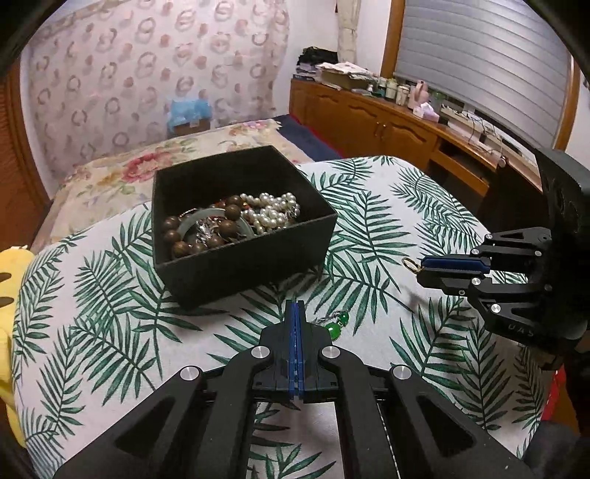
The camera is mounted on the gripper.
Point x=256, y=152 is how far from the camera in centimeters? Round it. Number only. 22
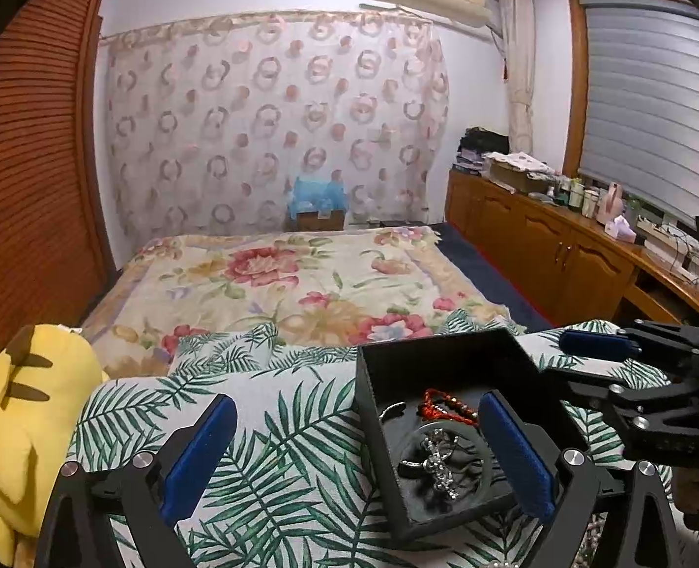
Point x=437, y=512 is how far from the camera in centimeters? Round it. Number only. 14
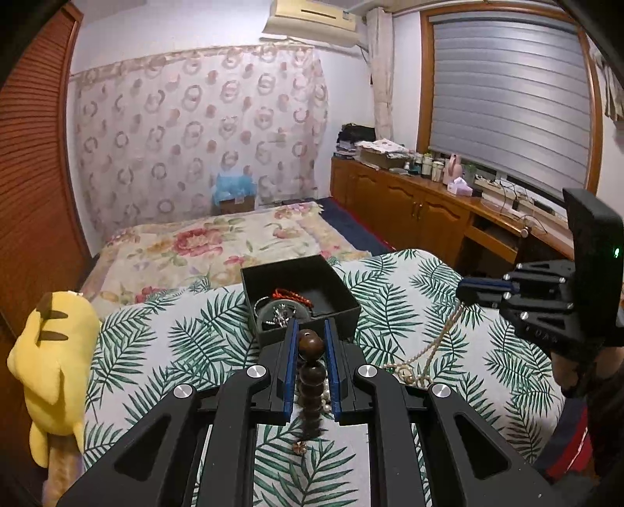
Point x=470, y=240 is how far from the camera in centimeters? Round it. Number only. 123
